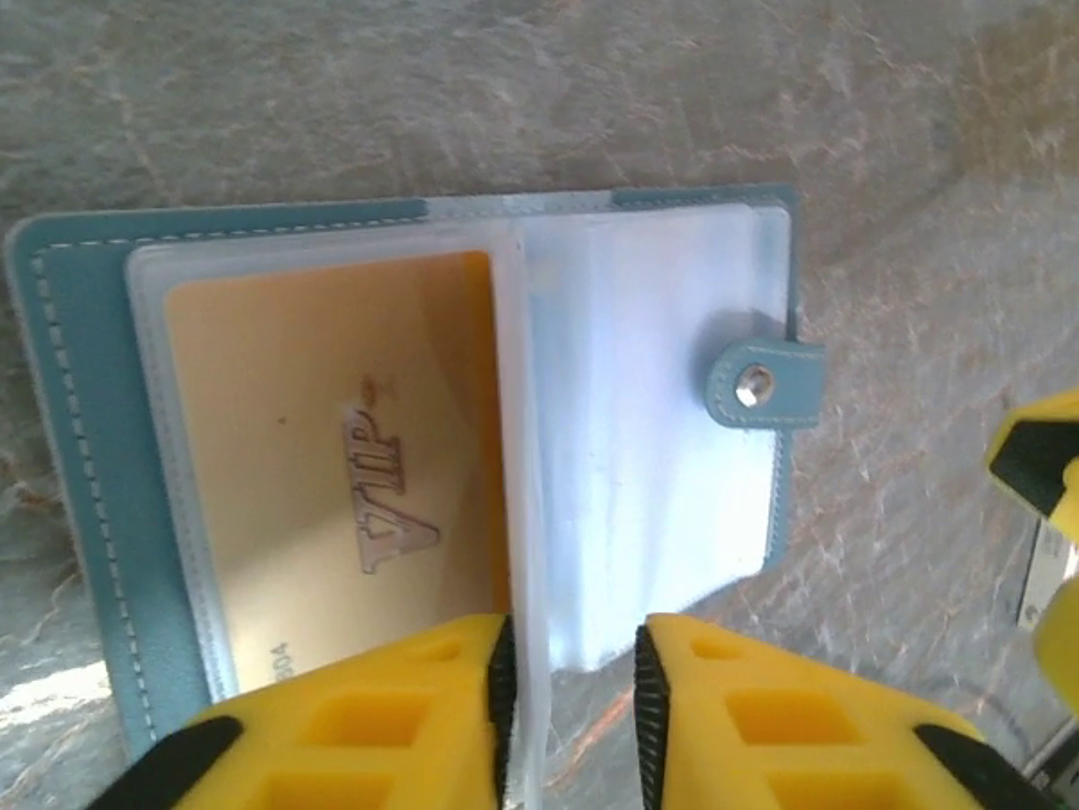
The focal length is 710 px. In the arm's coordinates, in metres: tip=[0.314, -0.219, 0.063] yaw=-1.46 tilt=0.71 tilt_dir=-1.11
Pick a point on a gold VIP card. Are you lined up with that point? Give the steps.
Gold VIP card: at (324, 473)
Where the gripper would land if lowered straight down: (429, 540)
Error right in the picture ≈ -0.016 m
Error up in the picture ≈ 0.016 m
Picture right, in the arm's axes = (cos(yaw), sin(yaw)) = (cos(-1.46), sin(-1.46)) = (0.111, -0.994)
Picture up, in the arm's axes = (-sin(yaw), cos(yaw)) = (0.994, 0.111)
Move = error right × picture right + error up × picture up = -0.016 × (0.111, -0.994) + 0.016 × (0.994, 0.111) = (0.014, 0.018) m
New position = tip + move = (0.314, -0.219) + (0.014, 0.018) = (0.328, -0.201) m
Distance to move = √(0.014² + 0.018²) = 0.023 m
Lined up (within 0.02 m)? 0.023 ≥ 0.02, so no
